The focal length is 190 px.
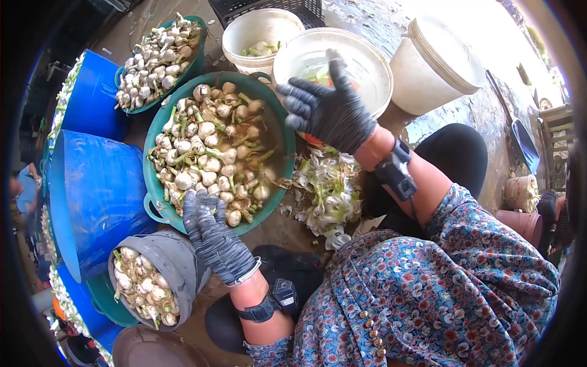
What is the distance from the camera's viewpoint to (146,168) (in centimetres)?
51.3

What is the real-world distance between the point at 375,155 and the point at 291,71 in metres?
0.362

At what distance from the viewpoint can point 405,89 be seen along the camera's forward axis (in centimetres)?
51.2

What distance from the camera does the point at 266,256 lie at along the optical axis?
2.071 ft

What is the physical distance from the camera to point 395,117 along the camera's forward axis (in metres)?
0.656

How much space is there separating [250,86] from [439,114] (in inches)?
32.77

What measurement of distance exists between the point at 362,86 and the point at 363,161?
1.254ft

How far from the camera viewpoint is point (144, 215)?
22.47 inches

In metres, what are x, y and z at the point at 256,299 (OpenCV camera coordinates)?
(-0.056, 0.174, 0.241)

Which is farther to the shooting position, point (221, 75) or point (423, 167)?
point (221, 75)

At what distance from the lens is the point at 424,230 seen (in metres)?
0.259

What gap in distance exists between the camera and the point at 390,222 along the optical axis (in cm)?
38.0

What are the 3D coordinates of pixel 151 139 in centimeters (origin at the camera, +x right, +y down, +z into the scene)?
(-50.6, -15.7, 51.6)

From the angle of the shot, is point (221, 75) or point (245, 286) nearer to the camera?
point (245, 286)

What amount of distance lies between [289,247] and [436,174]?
0.585 meters

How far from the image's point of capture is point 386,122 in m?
0.655

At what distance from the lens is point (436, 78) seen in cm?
36.5

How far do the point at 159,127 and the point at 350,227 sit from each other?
0.791 meters

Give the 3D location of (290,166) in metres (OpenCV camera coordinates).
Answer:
(-0.007, -0.046, 0.520)

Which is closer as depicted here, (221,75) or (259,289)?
(259,289)

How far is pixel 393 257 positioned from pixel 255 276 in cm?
19.9
